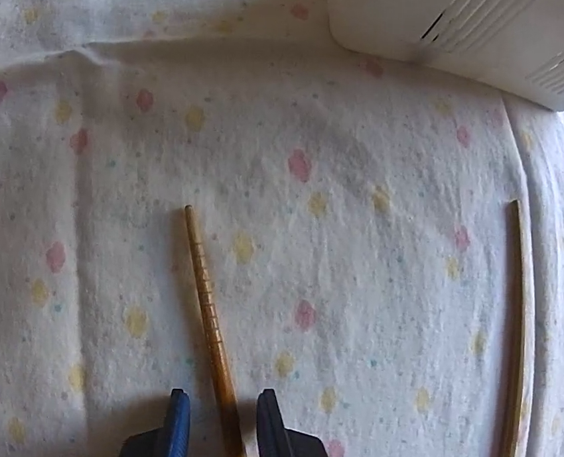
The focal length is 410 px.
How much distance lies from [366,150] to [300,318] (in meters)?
0.064

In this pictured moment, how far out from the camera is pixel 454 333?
0.458 feet

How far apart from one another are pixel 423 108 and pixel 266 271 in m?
0.092

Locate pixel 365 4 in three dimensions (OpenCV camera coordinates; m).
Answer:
(0.030, -0.077, 0.122)

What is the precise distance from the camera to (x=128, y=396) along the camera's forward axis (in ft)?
0.377

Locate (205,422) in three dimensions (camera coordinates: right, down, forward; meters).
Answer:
(-0.024, 0.062, 0.118)

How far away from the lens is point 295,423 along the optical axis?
12.3 cm

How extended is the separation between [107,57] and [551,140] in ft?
0.649

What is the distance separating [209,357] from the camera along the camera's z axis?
0.401 ft

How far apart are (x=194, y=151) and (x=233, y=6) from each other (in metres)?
0.067

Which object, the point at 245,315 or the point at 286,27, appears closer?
the point at 245,315

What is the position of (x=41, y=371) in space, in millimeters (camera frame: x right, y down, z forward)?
(-78, 45, 111)

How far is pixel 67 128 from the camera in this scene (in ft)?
0.416

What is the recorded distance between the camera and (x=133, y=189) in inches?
5.01

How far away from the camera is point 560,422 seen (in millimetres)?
145

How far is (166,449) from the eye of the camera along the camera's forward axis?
3.17 inches

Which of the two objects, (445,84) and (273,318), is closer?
(273,318)

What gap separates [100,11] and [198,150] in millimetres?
77

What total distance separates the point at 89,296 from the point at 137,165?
0.150 ft

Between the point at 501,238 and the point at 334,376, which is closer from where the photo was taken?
the point at 334,376

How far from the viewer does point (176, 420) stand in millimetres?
96
